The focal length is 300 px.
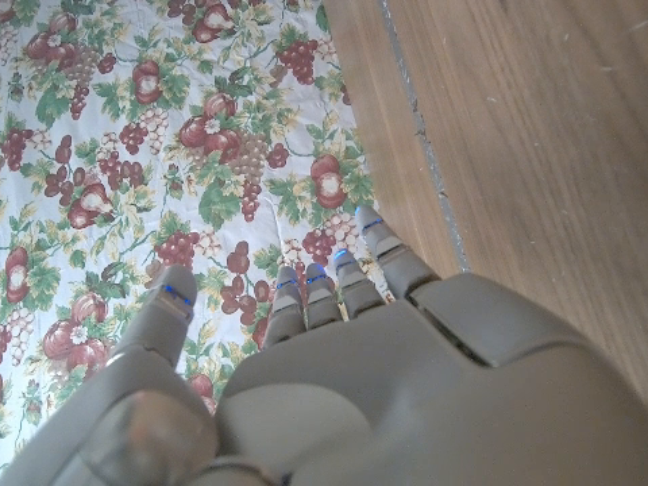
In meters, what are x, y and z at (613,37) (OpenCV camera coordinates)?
(0.104, -0.068, 0.114)

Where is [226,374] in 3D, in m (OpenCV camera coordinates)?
(-0.164, 0.202, 0.493)

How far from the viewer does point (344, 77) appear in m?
0.57

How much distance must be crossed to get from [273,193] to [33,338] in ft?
1.58

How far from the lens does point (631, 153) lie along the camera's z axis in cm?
11.7

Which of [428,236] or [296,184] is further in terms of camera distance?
[296,184]

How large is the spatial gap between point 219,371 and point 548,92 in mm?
517

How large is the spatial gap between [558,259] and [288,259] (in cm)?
41.0

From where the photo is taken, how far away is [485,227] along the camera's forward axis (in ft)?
0.73

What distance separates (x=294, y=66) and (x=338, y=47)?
0.294 feet

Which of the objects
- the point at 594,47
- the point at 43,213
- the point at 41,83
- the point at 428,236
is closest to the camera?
the point at 594,47

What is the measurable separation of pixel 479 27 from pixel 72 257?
0.67 meters

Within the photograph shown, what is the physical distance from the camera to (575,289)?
0.511ft

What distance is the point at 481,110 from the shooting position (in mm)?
197

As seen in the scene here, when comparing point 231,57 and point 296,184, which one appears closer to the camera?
point 296,184

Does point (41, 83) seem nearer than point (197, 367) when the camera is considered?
No

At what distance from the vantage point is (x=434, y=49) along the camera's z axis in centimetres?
23.6

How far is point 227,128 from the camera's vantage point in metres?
0.58

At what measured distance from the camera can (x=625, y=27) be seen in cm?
11.0

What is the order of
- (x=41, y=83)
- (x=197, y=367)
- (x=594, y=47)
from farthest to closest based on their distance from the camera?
(x=41, y=83) > (x=197, y=367) > (x=594, y=47)

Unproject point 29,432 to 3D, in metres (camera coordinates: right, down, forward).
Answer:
(-0.489, 0.289, 0.477)

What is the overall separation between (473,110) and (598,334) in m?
0.14

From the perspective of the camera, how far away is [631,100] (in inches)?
4.45
